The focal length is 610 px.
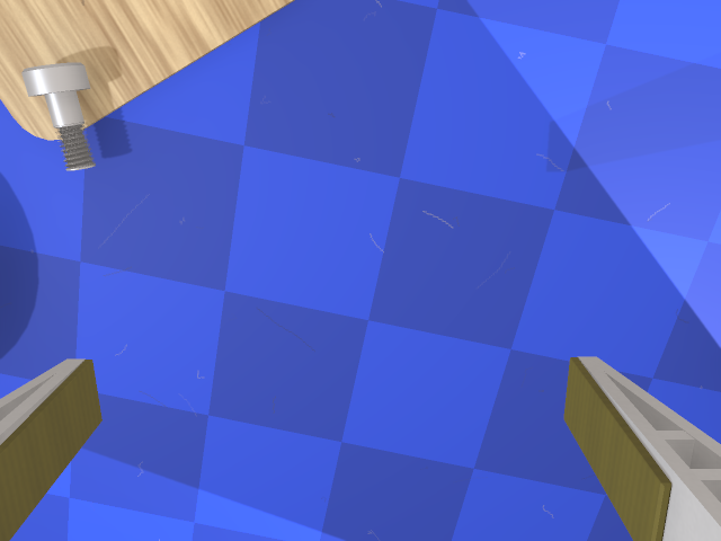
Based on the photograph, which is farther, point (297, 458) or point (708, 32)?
point (297, 458)

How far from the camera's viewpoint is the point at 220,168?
21.7 cm

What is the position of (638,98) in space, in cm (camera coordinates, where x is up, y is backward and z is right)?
(5.7, -20.2, 9.3)

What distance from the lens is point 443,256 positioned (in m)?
0.223

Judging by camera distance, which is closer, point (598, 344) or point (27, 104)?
point (27, 104)

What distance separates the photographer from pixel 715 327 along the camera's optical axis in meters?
0.226

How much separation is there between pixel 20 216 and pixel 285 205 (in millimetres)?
100

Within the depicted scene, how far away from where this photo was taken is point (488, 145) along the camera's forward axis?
209 millimetres

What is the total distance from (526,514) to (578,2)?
7.88 inches

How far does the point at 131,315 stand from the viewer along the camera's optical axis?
0.780ft

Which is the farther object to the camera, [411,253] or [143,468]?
[143,468]

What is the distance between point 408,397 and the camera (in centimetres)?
24.3

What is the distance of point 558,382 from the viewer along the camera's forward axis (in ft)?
0.778

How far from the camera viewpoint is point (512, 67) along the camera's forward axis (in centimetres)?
20.1

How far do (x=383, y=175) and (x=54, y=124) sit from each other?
0.111 m

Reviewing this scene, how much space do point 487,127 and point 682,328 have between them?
0.107 metres

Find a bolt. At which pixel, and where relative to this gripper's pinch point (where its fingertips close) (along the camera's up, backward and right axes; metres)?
(63, 106), offset (0.075, -0.084, -0.091)

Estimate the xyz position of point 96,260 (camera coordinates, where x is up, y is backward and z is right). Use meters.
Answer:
(0.004, -0.231, -0.101)
